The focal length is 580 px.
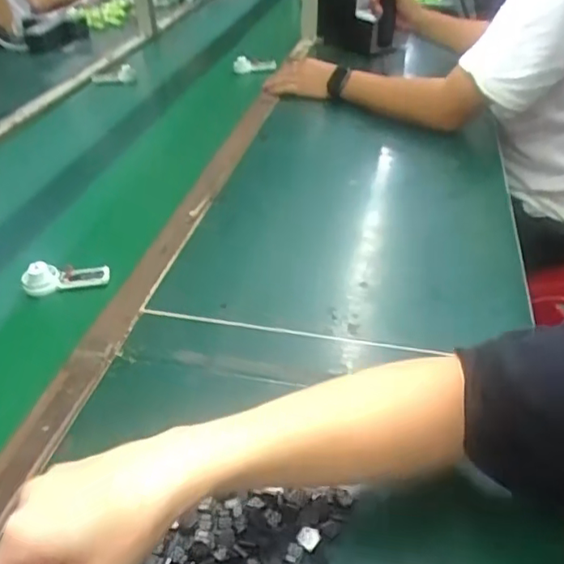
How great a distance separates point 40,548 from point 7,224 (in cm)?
83.0

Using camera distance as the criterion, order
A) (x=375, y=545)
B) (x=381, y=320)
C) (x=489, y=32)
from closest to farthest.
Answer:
(x=375, y=545), (x=381, y=320), (x=489, y=32)

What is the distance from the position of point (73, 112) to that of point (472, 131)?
29.51 inches

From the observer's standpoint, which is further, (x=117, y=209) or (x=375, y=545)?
(x=117, y=209)

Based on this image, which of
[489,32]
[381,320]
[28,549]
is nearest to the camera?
[28,549]

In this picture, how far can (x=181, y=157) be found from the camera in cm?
119.5

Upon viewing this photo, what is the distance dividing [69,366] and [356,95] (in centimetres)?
72.1

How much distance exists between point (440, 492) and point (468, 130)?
702mm

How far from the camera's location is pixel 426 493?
0.426 metres

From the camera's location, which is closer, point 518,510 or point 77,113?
point 518,510

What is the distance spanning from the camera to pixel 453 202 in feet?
2.701

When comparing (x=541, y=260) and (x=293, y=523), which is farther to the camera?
(x=541, y=260)

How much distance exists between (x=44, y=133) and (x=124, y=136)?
162 millimetres

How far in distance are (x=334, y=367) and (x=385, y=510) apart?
150mm

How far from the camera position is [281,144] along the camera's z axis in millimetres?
913

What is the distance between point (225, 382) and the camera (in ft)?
1.727

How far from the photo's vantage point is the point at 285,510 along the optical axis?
411mm

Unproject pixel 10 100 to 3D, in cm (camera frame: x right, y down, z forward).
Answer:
(-64.1, -43.0, 136.0)

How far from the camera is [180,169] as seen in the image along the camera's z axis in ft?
3.932

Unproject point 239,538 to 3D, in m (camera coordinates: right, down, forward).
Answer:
(-0.029, 0.176, 0.394)

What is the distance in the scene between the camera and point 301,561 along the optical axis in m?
0.389

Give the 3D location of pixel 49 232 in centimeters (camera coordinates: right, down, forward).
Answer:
(-42.8, -9.2, 106.1)

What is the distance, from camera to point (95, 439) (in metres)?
0.480
